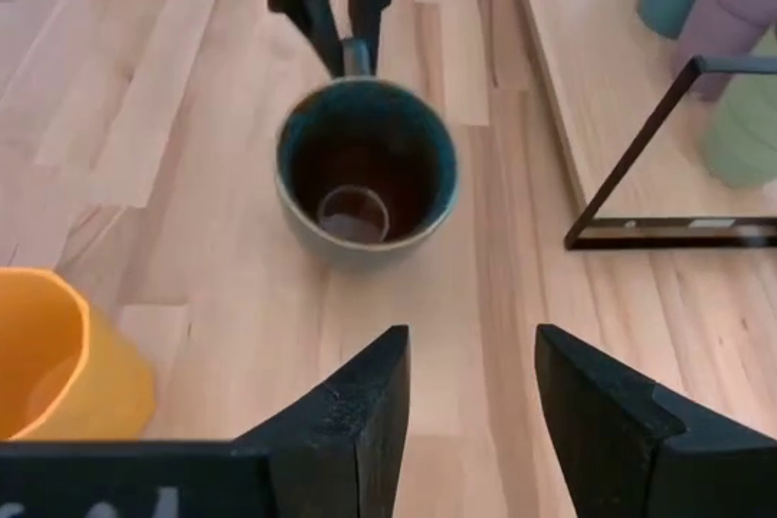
If the teal mug at (366, 179) drifted to the left in the image and the orange mug at (87, 366) didn't move, would the two get closer horizontally? Yes
Turning the picture a quarter turn counterclockwise, is the teal mug at (366, 179) then above or below the orange mug at (87, 366)? Above
